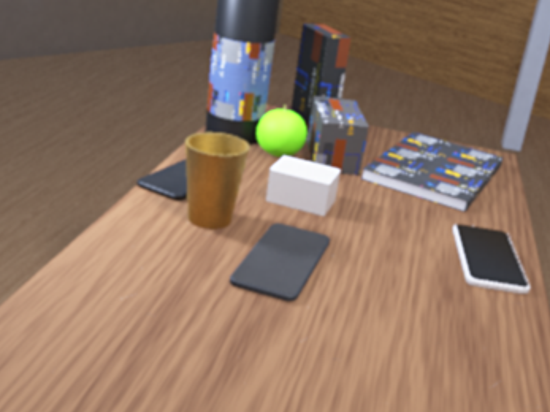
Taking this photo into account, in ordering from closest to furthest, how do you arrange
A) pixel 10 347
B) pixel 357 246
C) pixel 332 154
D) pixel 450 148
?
pixel 10 347
pixel 357 246
pixel 332 154
pixel 450 148

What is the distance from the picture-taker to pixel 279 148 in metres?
1.040

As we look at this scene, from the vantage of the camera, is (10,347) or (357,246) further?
(357,246)

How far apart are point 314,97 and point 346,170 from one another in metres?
0.139

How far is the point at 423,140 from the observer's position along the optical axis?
117.8 cm

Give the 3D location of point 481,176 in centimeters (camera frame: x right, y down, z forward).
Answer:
(30.2, -4.3, 105.8)

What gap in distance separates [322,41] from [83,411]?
0.708 meters

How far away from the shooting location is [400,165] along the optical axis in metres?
1.057

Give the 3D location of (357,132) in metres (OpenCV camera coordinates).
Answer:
(0.115, -0.103, 1.015)

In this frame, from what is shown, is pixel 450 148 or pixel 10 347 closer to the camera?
pixel 10 347

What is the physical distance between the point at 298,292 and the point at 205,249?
0.126 m

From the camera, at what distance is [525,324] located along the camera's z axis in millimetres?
736

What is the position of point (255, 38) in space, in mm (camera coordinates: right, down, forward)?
(-27, -235, 1026)

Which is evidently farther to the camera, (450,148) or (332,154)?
(450,148)

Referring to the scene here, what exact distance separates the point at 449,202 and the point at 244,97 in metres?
0.327

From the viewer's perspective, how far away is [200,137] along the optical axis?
2.765 ft

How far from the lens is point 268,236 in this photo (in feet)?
2.694

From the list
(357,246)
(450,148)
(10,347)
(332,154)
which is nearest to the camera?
(10,347)

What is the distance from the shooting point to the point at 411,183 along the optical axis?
1.001 m

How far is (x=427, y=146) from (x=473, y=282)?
40.2 cm

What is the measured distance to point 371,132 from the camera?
123.2 cm

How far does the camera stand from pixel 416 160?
42.68 inches

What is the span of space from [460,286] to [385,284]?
0.280ft
